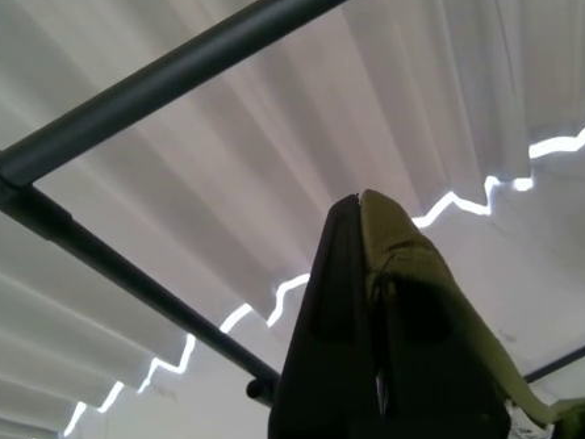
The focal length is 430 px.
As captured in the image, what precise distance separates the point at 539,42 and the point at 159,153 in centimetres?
101.4

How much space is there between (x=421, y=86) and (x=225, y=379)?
1.116m

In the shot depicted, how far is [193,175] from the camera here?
1.102 metres

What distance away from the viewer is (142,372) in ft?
5.190

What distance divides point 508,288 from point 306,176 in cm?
66.5

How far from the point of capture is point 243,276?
1.406 meters

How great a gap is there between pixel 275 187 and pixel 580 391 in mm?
922

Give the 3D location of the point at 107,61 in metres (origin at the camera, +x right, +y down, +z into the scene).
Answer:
(-0.363, -0.313, 0.863)

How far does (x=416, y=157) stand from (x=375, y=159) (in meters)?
0.130

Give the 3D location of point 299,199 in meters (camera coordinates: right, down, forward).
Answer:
(0.024, -0.059, 1.252)

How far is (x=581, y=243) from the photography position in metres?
1.153

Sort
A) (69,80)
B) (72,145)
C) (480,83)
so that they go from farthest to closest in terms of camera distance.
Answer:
(480,83) → (69,80) → (72,145)

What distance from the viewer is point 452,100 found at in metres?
1.096

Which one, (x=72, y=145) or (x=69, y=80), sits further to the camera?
(x=69, y=80)

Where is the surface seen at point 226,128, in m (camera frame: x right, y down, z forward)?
(-0.153, -0.218, 1.028)

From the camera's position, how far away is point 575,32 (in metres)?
1.066

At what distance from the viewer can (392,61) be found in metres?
1.007

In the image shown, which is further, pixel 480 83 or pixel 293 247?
pixel 293 247

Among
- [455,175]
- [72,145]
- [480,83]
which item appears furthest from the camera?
[455,175]

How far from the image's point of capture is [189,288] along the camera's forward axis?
4.560 feet

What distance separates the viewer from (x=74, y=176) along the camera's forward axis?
101.7cm

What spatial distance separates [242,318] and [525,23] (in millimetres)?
1260

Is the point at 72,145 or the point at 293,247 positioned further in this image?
the point at 293,247
